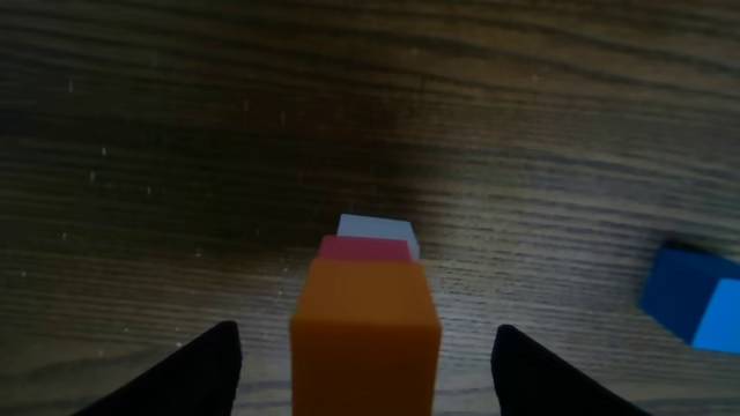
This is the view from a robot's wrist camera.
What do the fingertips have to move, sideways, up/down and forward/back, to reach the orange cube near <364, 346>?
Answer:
right by 2 mm, up by 27 mm, back by 25 mm
